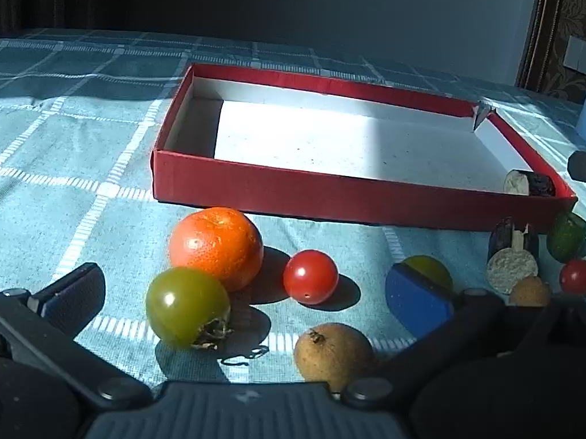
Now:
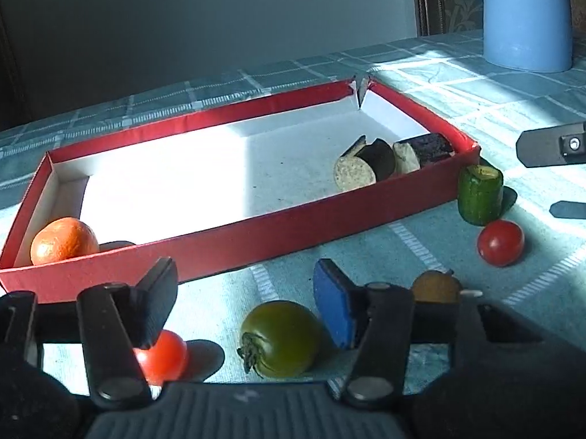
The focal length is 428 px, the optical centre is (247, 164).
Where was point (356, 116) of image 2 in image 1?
[468, 137]
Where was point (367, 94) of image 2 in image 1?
[484, 121]
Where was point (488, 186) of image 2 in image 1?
[578, 231]
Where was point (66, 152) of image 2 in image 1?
[209, 70]
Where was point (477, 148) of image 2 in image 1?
[574, 198]
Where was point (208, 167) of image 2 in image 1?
[341, 131]
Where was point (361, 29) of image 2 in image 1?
[464, 60]
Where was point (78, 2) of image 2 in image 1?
out of view
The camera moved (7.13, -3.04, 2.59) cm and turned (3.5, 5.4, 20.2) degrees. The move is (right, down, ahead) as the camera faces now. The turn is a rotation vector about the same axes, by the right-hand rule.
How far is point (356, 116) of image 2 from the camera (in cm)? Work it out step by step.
Match in image 1: (468, 137)
Lens distortion: too large to triangulate
Estimated depth ≈ 40.9 cm
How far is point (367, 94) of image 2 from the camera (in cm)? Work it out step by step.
Match in image 1: (484, 121)
Lens distortion: too large to triangulate
Estimated depth ≈ 41.5 cm
